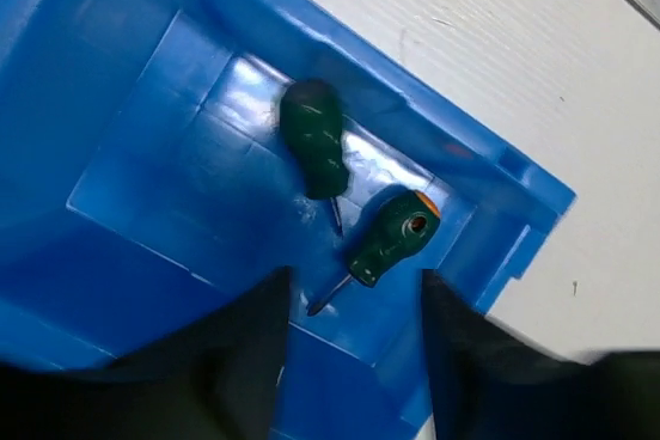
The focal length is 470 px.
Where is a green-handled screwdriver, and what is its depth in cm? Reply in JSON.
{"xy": [408, 220], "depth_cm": 26.0}
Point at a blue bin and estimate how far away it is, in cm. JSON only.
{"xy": [150, 185], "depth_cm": 26.1}
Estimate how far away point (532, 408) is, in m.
0.04
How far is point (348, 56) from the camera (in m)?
0.17
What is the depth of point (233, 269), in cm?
27.7
